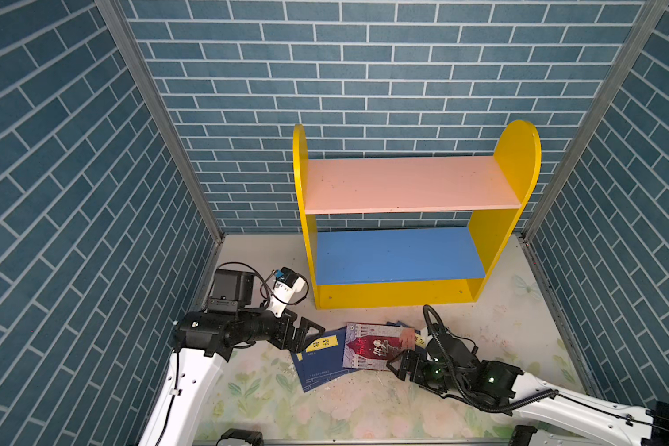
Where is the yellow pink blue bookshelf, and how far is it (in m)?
(355, 267), 0.939 m
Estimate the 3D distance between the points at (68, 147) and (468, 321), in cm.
105.9
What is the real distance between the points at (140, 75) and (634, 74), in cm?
123.6
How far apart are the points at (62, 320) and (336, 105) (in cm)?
79.7
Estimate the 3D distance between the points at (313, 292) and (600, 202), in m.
0.850
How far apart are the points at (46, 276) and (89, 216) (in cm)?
15.2
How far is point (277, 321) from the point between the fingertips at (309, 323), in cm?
10.4
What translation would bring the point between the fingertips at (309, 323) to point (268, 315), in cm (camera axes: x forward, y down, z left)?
-9.8, -3.3, 6.1
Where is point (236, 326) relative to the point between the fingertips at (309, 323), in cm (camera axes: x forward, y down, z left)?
-19.9, -3.1, 8.3
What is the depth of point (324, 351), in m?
0.923
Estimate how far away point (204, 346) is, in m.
0.464
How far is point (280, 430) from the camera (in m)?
0.811
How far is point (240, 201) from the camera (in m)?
1.173
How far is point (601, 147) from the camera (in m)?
0.908
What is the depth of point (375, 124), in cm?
95.6
